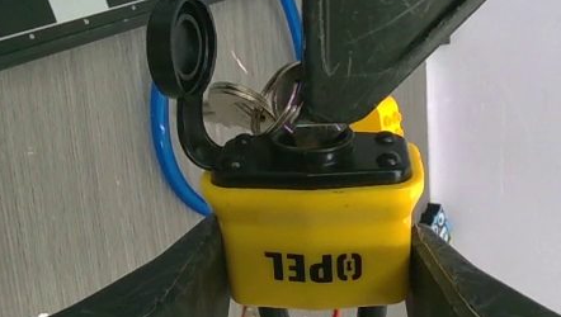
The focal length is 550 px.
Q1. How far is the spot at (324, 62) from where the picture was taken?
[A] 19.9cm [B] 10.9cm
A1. B

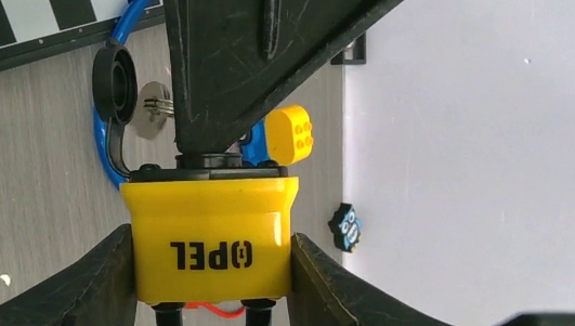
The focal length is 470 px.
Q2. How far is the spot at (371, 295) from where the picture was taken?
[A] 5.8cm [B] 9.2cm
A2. B

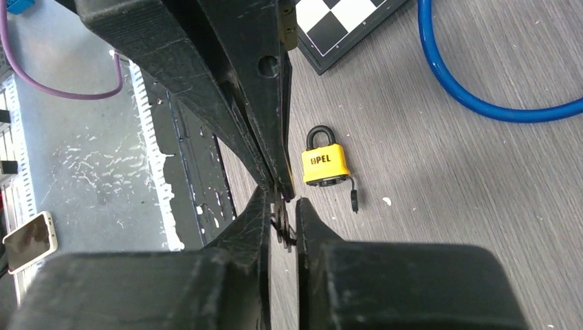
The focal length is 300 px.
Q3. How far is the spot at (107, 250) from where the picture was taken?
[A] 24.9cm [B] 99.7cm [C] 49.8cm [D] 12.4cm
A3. C

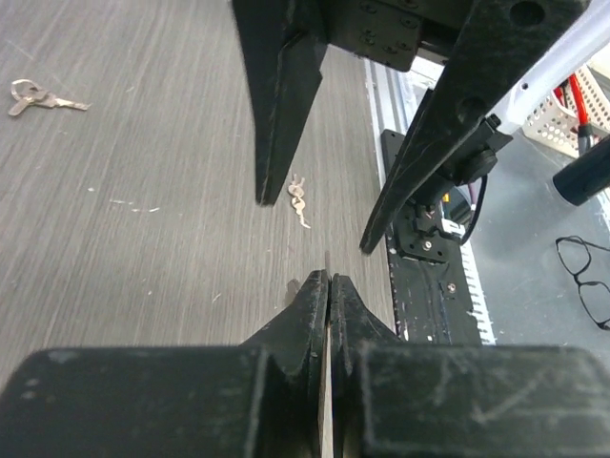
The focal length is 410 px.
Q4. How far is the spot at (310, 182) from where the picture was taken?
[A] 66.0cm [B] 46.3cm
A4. B

